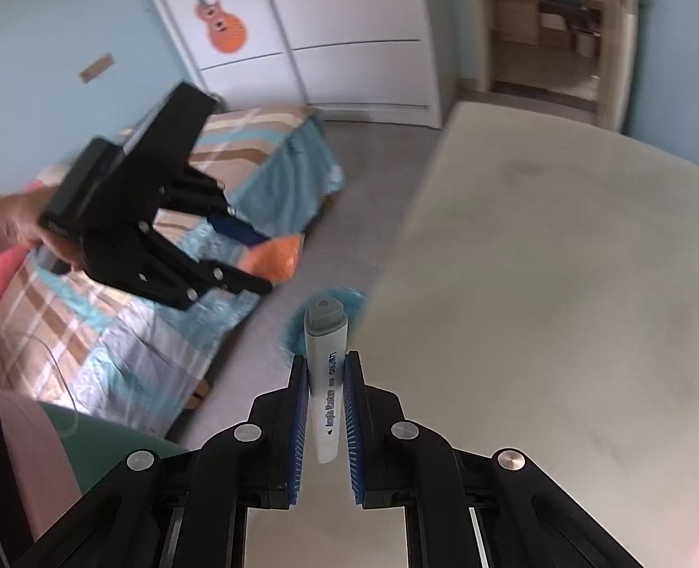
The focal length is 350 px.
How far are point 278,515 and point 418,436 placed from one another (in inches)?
8.17

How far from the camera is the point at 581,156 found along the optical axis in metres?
0.361

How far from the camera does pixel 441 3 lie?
1.345 m

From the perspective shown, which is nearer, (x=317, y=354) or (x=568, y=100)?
(x=317, y=354)

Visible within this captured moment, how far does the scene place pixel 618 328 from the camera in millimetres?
238

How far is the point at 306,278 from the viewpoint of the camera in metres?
1.307

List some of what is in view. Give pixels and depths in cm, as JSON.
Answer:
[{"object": "pale table", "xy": [575, 307], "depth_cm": 26.1}, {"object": "striped bed", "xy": [105, 319], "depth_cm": 81.3}, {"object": "white marker", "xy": [325, 370], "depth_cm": 11.4}]

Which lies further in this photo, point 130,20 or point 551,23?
point 551,23

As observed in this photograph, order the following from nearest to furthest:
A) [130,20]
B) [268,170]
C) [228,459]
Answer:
[228,459], [268,170], [130,20]

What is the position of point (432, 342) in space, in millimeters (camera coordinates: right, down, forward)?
(68, 48, 277)

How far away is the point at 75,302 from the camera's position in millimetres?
911

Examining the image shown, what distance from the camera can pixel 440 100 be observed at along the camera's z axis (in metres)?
1.649

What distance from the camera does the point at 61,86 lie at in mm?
1410

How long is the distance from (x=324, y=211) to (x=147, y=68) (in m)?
1.952

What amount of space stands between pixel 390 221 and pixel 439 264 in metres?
1.111

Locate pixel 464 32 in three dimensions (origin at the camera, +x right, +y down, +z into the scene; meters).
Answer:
(0.729, -1.504, 1.615)

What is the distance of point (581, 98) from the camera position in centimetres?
174.4

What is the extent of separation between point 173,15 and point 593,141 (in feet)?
8.739
